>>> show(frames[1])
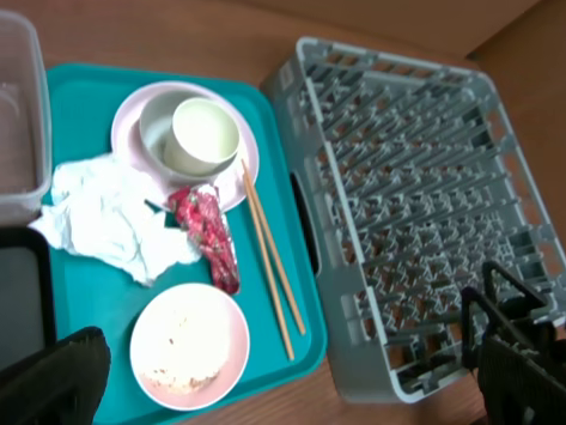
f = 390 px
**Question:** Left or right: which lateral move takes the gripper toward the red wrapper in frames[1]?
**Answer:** Left

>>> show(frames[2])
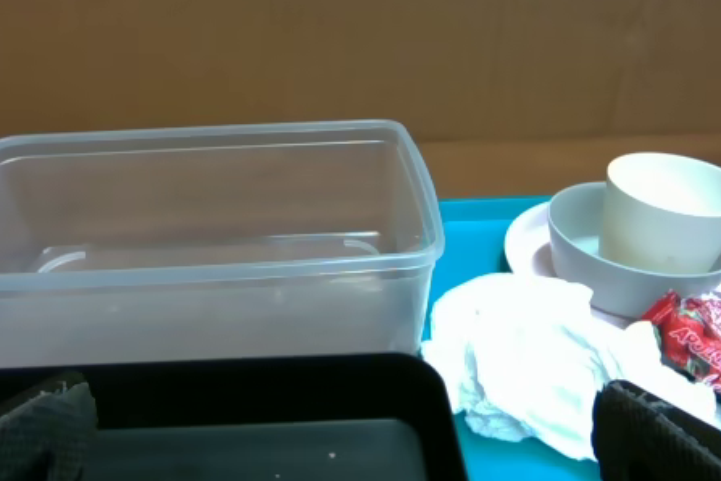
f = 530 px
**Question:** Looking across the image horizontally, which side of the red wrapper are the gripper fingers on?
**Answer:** Left

